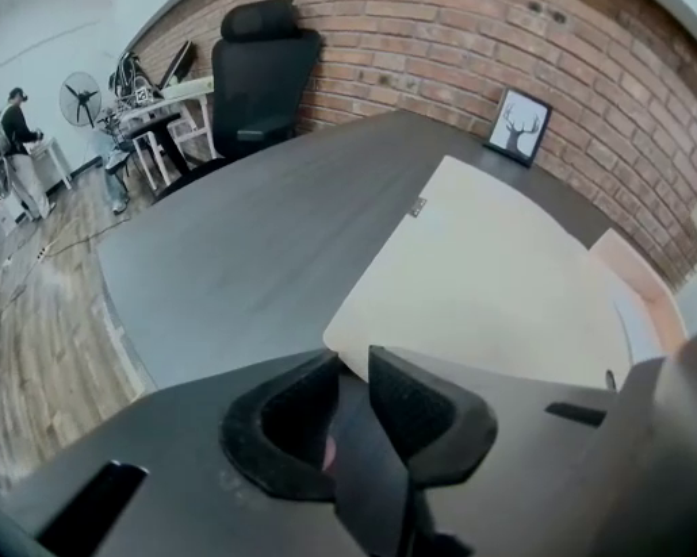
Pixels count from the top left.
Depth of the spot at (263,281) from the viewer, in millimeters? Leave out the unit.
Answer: 138
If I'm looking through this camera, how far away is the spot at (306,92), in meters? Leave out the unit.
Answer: 0.627
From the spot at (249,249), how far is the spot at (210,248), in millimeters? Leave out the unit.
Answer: 35
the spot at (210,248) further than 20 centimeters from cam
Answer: No.
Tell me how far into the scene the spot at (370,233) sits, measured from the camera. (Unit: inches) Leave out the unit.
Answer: 6.9
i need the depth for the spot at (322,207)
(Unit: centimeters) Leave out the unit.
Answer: 18.8
